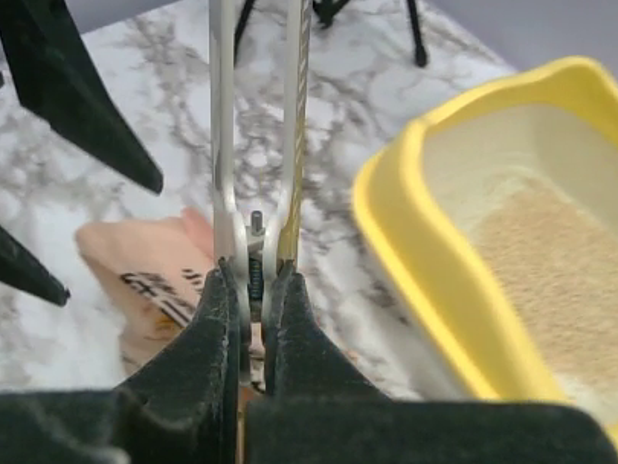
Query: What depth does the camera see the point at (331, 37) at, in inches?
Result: 30.2in
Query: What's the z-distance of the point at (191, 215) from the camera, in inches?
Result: 17.9in
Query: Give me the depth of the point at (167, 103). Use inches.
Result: 27.0in
